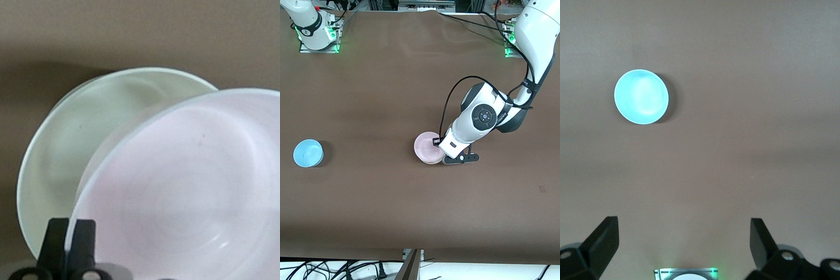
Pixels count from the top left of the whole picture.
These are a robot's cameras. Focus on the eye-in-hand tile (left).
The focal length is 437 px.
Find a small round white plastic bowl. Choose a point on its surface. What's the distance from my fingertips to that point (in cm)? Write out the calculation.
Where the fingertips would meet: at (70, 245), depth ~ 16.4 cm
Small round white plastic bowl: at (73, 142), depth ~ 23.6 cm
Ahead = object depth - fingertip depth = 23.6 - 16.4 = 7.2 cm
Right of the fingertips ~ -0.3 cm
Down from the fingertips ~ -2.9 cm
Straight-line distance = sqrt(ahead**2 + right**2 + down**2) = sqrt(7.2**2 + (-0.3)**2 + (-2.9)**2) = 7.8 cm
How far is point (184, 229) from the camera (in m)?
0.202
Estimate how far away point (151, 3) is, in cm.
23.4
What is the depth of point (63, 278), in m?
0.127
